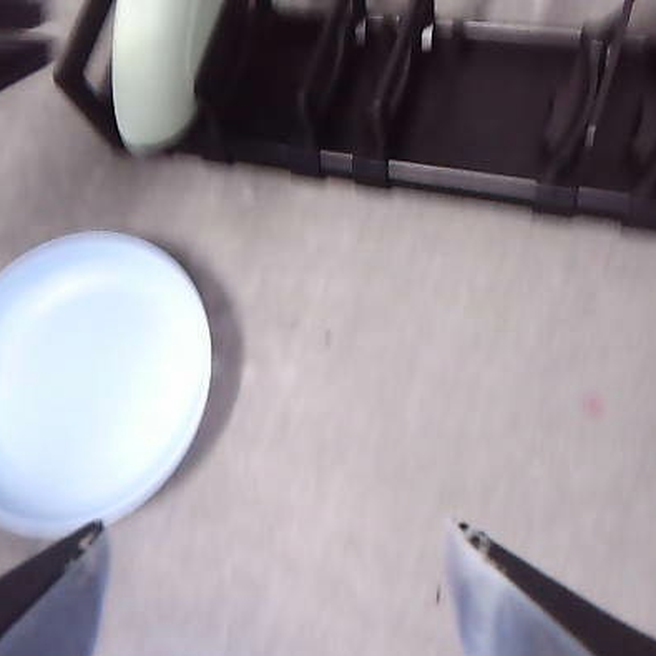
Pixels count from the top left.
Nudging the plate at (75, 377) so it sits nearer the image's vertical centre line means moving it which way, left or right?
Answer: Right.
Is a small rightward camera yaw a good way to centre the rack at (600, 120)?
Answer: Yes.
